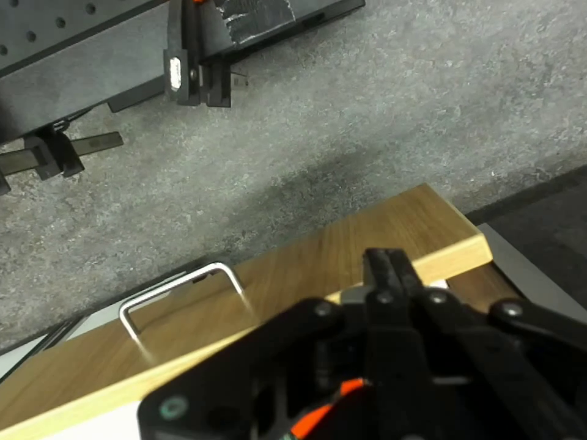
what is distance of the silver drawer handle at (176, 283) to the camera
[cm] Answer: 35.7
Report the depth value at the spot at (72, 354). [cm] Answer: 41.4
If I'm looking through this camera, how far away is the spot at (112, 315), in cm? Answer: 100.7
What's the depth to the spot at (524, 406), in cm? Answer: 7.7
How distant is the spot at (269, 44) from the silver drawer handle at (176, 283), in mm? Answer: 802
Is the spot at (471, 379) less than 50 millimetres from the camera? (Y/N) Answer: N
